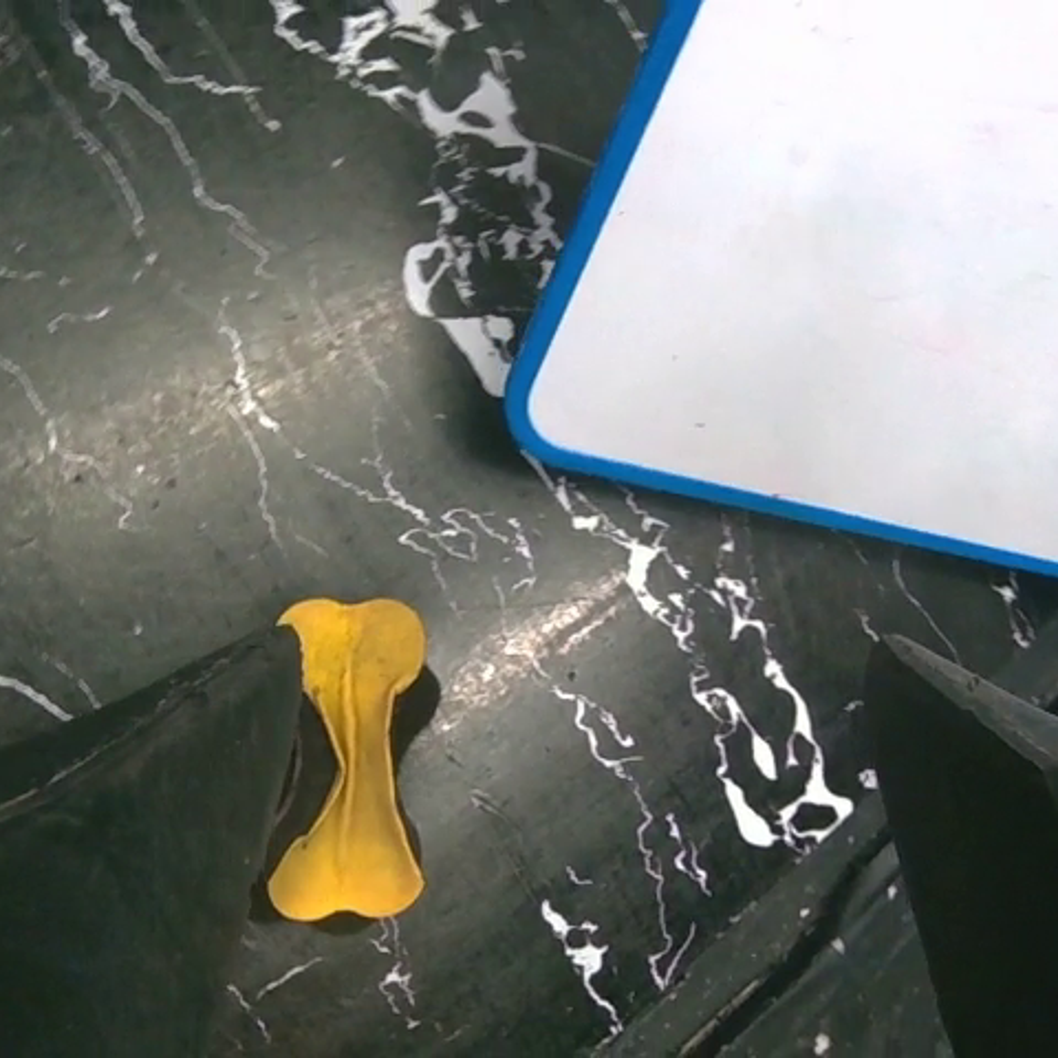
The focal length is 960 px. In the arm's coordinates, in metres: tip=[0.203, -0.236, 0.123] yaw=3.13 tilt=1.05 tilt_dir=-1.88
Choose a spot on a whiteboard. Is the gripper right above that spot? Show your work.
Whiteboard: at (1032, 270)
Where the gripper would land: (418, 646)
Offset right in the image ≈ 0.135 m
Offset up in the image ≈ 0.093 m
Image right, in the arm's axes = (cos(yaw), sin(yaw)) = (cos(3.13), sin(3.13)) = (-1.000, 0.012)
Image up, in the arm's axes = (-sin(yaw), cos(yaw)) = (-0.012, -1.000)
Move = offset right * image right + offset up * image up = 0.135 * (-1.000, 0.012) + 0.093 * (-0.012, -1.000) = (-0.136, -0.091) m
Goal = tip + move = (0.203, -0.236) + (-0.136, -0.091) = (0.067, -0.327) m
Distance to move = sqrt((-0.136)^2 + (-0.091)^2) = 0.164 m
Lined up (within 0.02 m)? 0.164 >= 0.02, so no
